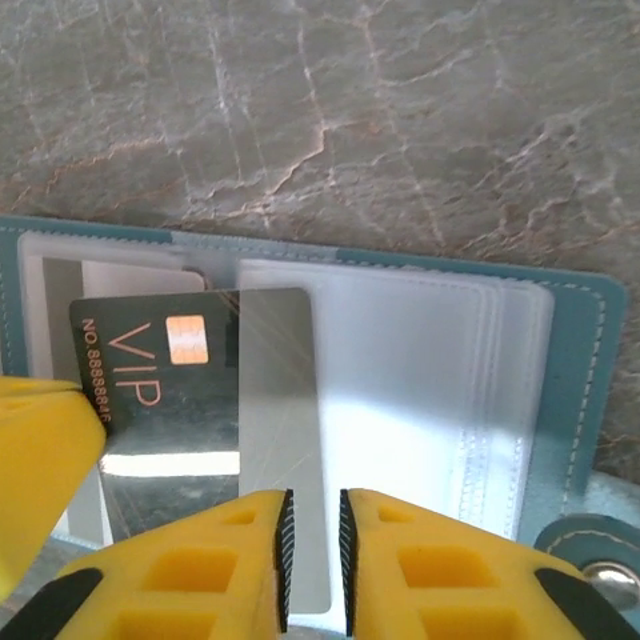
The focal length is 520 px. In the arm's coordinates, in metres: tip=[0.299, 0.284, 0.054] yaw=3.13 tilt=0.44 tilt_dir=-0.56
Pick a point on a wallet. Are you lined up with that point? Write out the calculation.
Wallet: at (459, 387)
Spot straight below the gripper: (361, 445)
Gap right in the picture: about 0.021 m
Gap up in the picture: about 0.016 m
Picture right, in the arm's axes = (cos(yaw), sin(yaw)) = (cos(3.13), sin(3.13)) = (-1.000, 0.012)
Picture up, in the arm's axes = (-sin(yaw), cos(yaw)) = (-0.012, -1.000)
Move = gap right * picture right + gap up * picture up = 0.021 * (-1.000, 0.012) + 0.016 * (-0.012, -1.000) = (-0.021, -0.016) m
Goal = tip + move = (0.299, 0.284) + (-0.021, -0.016) = (0.278, 0.268) m
Length of the move = sqrt((-0.021)^2 + (-0.016)^2) = 0.026 m
Lined up (within 0.02 m)? 0.026 >= 0.02, so no
